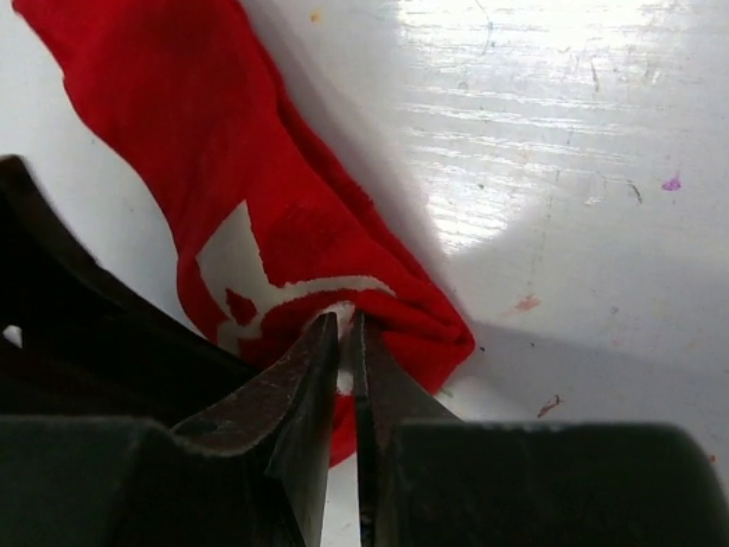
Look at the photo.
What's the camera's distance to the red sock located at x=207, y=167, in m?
The depth of the red sock located at x=207, y=167 is 0.164 m.

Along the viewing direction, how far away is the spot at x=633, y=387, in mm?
Along the camera's viewing axis, the spot at x=633, y=387 is 125 mm out.

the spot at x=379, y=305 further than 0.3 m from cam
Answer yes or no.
no

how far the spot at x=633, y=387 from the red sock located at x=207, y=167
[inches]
Measured in 3D, the distance from the spot at x=633, y=387 to the red sock located at x=207, y=167 is 5.1 in.

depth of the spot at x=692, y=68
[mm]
Measured from the camera, the spot at x=692, y=68 is 101 mm away.

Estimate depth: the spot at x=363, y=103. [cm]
The estimated depth of the spot at x=363, y=103 from the camera is 14.5 cm.

